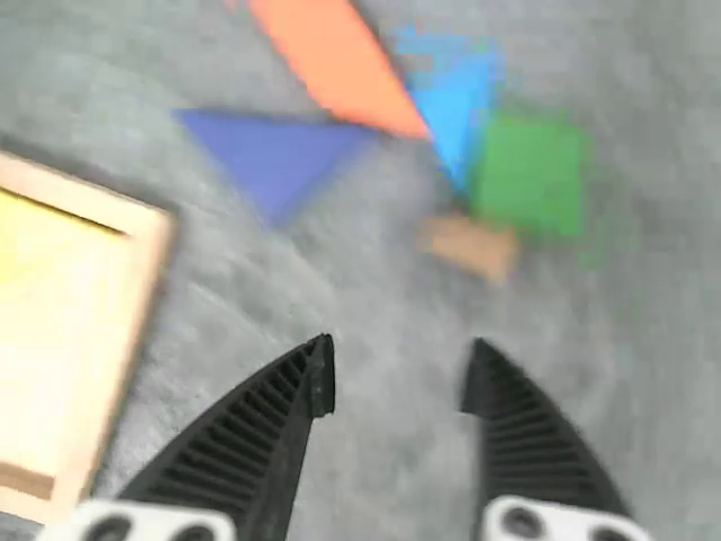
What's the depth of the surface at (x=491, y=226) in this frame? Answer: 6.9in.
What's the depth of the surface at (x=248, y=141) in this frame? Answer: 6.7in.
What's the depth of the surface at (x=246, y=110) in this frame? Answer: 7.0in.
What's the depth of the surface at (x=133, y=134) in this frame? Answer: 7.0in.
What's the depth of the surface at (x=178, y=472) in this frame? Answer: 3.3in.
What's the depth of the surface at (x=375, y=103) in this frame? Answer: 6.7in.
